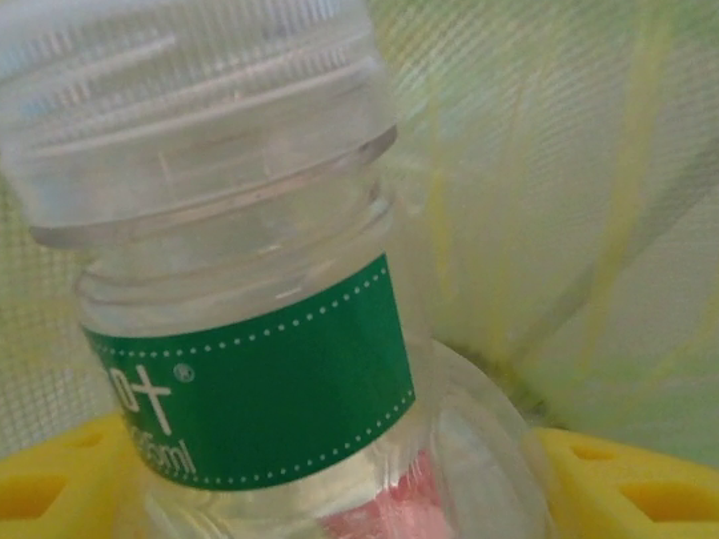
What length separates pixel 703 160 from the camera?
0.142 metres

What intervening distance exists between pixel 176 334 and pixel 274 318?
0.040 feet

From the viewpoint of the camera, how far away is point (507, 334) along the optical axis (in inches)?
11.42

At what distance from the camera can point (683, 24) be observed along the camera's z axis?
118 mm

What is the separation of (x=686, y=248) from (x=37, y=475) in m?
0.180

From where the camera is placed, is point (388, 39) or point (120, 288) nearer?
point (120, 288)

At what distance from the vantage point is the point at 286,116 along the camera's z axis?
65 millimetres

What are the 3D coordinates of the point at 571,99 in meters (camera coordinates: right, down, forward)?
(0.058, -0.046, 0.142)

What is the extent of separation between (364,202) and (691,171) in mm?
119

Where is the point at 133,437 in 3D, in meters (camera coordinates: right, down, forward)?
(-0.032, 0.024, 0.074)

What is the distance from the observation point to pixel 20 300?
119mm

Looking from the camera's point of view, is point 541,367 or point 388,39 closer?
point 388,39

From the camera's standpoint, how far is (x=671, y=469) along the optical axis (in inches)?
2.79

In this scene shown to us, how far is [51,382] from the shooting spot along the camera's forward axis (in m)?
0.137

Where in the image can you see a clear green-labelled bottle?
[245,398]

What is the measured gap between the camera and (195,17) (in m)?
0.059

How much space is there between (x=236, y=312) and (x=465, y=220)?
15.3 cm

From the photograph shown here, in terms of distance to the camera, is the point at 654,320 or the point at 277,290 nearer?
the point at 277,290
